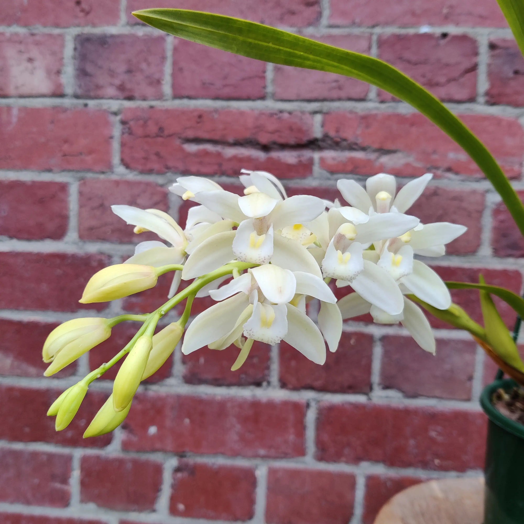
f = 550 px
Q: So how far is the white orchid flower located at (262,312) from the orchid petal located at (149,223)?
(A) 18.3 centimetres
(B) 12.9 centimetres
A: (B) 12.9 centimetres
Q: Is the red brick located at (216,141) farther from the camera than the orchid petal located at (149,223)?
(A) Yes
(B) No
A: (A) Yes
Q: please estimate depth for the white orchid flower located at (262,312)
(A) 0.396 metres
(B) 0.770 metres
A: (A) 0.396 metres
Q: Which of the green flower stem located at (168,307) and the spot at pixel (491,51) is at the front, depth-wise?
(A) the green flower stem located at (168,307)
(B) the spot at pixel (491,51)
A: (A) the green flower stem located at (168,307)
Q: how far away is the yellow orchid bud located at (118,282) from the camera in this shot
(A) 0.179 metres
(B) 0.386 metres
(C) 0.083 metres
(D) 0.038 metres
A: (B) 0.386 metres
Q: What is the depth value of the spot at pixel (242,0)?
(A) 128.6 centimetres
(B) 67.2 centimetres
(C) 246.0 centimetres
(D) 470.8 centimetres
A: (B) 67.2 centimetres
